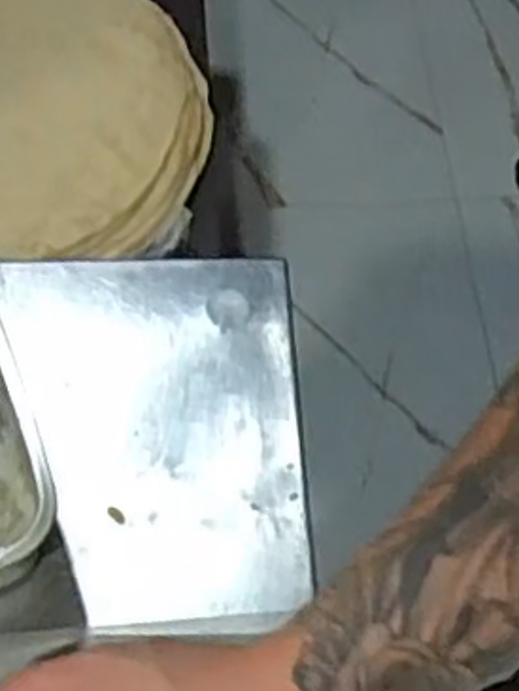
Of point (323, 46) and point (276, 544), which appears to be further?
point (323, 46)

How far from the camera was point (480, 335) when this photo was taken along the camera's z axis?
1.50 m

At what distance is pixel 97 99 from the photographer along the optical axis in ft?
2.30

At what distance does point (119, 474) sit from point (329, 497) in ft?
2.61

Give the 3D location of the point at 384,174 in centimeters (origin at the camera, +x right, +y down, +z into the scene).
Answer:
(17.7, -24.3, 162.2)

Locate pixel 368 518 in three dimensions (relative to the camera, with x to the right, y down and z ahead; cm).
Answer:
(12.9, 20.4, 132.4)

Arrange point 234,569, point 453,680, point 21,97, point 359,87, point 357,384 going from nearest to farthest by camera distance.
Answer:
point 453,680
point 234,569
point 21,97
point 357,384
point 359,87

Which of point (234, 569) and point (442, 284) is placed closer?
point (234, 569)

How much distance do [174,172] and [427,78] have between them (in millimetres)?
1102

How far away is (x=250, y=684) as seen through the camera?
1.314 ft

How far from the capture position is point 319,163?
5.298ft

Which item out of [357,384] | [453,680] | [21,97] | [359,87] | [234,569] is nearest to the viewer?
[453,680]

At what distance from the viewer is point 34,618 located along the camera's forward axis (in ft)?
1.67

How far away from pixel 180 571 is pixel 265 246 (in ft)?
3.40

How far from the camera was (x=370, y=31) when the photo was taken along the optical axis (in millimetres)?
1719

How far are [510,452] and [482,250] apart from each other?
1.23 m

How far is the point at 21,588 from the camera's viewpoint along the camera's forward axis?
1.684 ft

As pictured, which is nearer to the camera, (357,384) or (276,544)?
(276,544)

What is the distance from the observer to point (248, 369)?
58.4 centimetres

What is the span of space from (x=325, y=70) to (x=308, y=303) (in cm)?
41.9

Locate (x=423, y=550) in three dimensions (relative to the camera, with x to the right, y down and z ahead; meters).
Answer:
(0.057, 0.071, 0.389)

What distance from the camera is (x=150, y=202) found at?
2.205ft

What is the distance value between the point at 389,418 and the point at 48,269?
34.66 inches
